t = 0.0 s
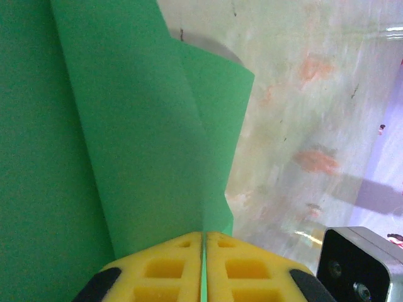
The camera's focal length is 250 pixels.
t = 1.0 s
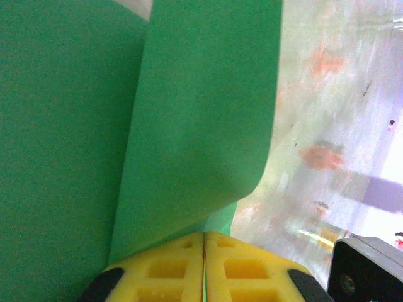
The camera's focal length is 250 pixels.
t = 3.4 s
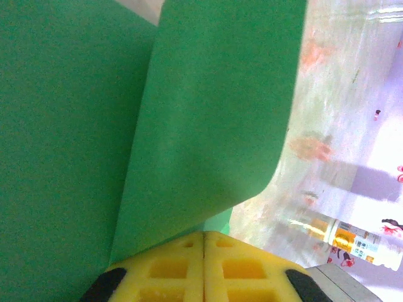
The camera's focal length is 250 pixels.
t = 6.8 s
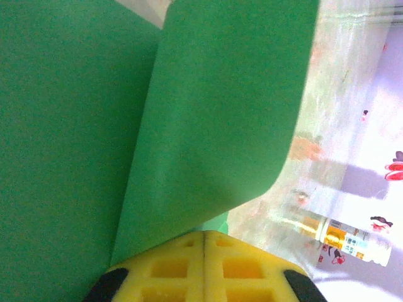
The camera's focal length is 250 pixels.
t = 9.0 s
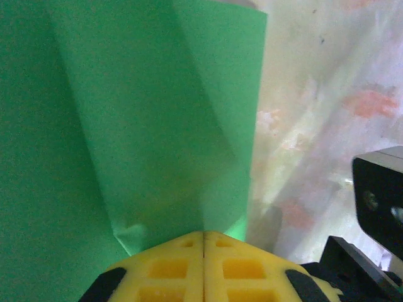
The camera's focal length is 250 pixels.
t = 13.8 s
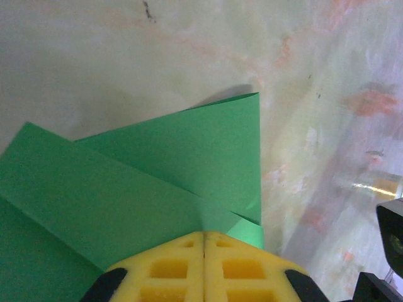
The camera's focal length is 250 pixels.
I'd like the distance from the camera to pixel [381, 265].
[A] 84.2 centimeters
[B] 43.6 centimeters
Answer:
B
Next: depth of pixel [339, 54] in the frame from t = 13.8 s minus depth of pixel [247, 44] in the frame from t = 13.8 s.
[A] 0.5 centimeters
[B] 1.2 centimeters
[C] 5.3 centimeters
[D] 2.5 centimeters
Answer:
C
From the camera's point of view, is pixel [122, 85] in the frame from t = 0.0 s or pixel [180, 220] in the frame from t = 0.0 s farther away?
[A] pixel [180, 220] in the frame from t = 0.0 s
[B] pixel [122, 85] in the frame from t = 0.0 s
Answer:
A
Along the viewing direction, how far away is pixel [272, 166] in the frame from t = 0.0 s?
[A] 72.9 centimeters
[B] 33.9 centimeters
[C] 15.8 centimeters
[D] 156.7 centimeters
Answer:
C
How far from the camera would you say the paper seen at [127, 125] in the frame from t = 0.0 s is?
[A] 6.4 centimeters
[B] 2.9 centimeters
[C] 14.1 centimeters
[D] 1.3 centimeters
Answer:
A
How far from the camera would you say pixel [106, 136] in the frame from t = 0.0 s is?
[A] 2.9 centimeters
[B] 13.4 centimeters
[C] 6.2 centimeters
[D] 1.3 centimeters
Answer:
C
